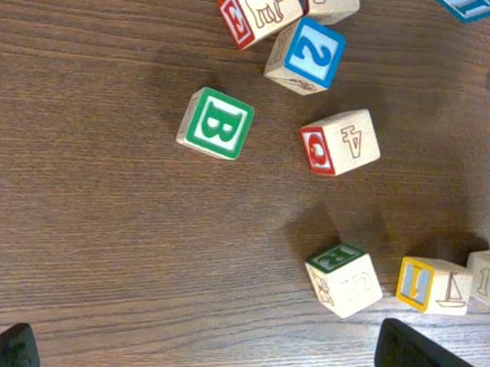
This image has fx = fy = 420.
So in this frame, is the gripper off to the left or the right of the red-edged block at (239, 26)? Left
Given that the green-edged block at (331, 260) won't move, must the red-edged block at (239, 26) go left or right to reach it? Right
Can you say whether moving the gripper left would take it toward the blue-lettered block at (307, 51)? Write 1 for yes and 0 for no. 0
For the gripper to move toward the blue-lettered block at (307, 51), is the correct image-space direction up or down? Up
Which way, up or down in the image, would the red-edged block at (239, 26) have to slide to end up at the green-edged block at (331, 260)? Down
